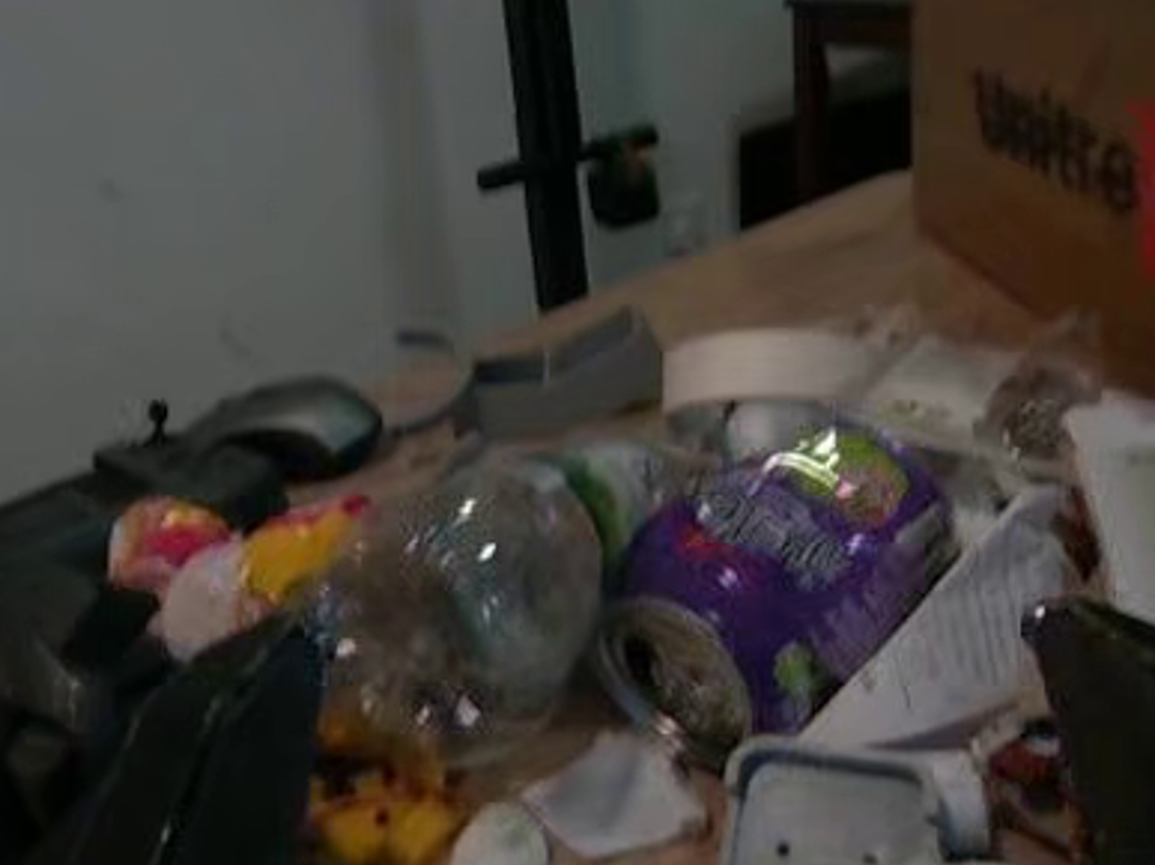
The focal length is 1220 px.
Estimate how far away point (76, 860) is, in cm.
7.2
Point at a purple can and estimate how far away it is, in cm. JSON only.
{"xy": [771, 580], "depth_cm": 30.8}
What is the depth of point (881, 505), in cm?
32.8
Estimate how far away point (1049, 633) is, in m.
0.106
